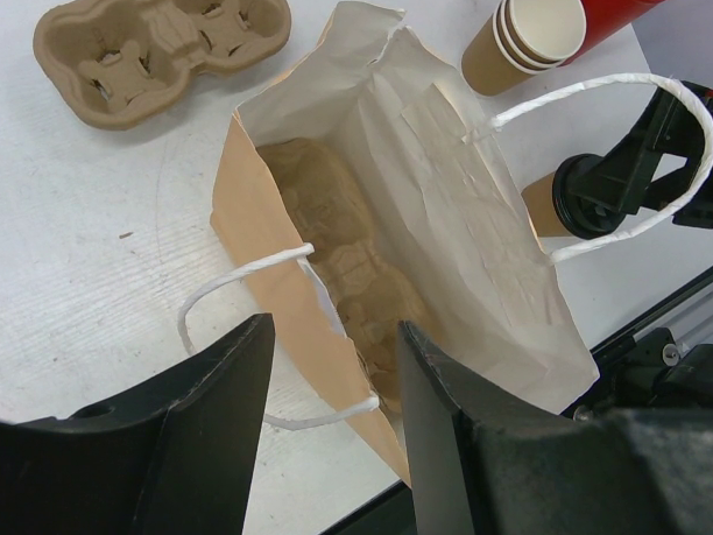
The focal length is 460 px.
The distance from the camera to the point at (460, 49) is 548 millimetres.
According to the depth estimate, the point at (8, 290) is 385 millimetres from the camera.
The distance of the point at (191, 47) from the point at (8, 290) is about 264 millimetres.
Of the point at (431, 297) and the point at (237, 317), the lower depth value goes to the point at (431, 297).
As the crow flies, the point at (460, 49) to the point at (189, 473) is 577 millimetres.
